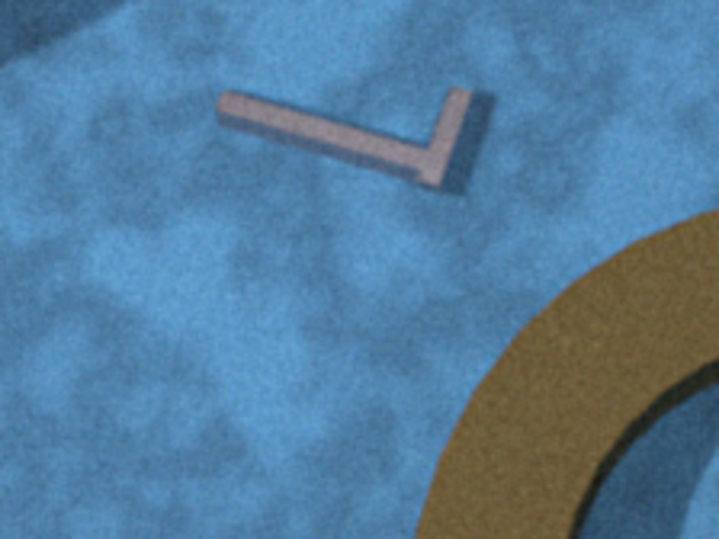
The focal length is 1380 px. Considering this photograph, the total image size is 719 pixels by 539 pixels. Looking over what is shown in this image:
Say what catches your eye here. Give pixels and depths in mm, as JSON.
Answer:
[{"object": "hex key", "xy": [364, 142], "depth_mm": 220}]

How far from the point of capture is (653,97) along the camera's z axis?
21.8 cm

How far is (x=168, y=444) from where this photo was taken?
221 millimetres

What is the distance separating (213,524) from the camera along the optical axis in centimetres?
21.6

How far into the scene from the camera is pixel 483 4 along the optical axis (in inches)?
8.99

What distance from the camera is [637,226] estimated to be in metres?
0.21

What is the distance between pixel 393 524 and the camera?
0.21 meters

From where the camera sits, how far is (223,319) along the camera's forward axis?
0.735 feet
